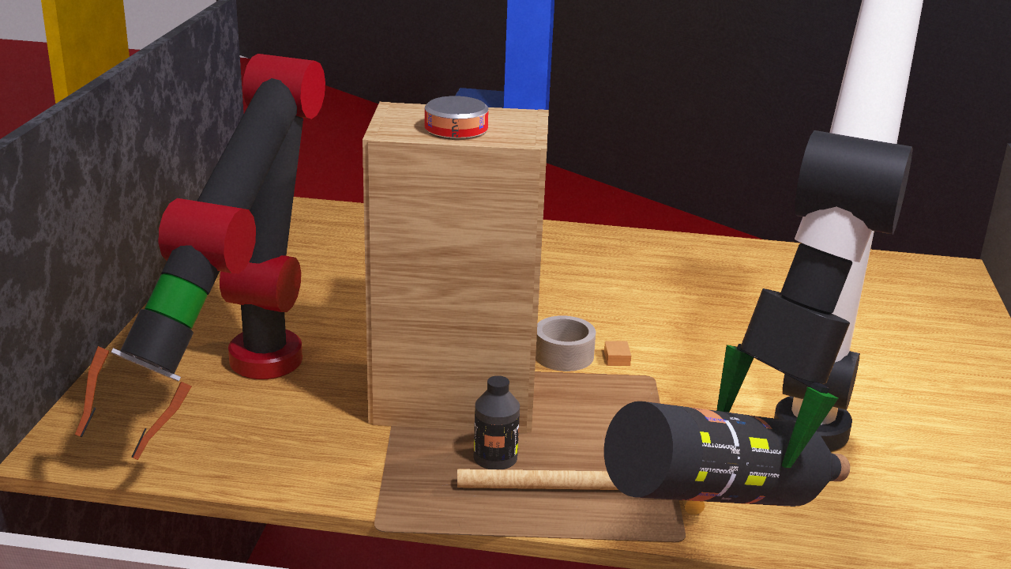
What depth does the camera see the block at pixel (x=617, y=353) at? No need to be exact. -> 1.9 meters.
What's the camera depth reading for the can at pixel (x=456, y=118)? No need to be exact. -> 1.5 meters.
Find the depth of the spot at pixel (x=362, y=329). No need to be exact. -> 2.0 meters.
What's the z-distance of the bottle at pixel (x=714, y=457) from the camera? No need to be exact. -> 1.1 meters.
Find the depth of the spot at pixel (x=376, y=388). No need to be exact. -> 1.7 meters.
please estimate depth for the spot at pixel (x=475, y=266)
No need to be exact. -> 1.6 meters.
If you measured straight from the can at pixel (x=456, y=118) to the bottle at pixel (x=714, y=457) with a ruler, what would you get? No need to be exact. -> 0.6 meters.
